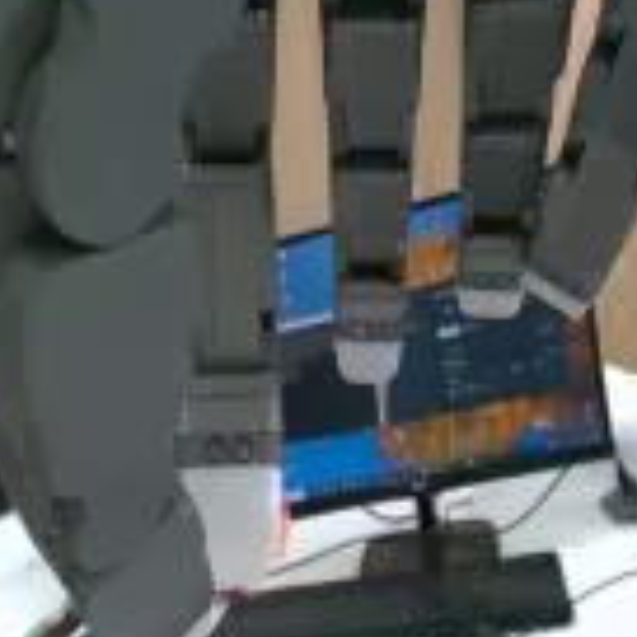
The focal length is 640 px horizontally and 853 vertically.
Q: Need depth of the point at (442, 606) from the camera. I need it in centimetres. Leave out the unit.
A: 73.1
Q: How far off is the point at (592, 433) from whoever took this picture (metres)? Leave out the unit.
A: 0.881
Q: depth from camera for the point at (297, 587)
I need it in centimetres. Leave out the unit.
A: 88.5
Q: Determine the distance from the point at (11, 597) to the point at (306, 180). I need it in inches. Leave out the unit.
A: 74.8
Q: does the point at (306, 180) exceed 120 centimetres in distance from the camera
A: yes
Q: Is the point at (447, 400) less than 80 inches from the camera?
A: yes
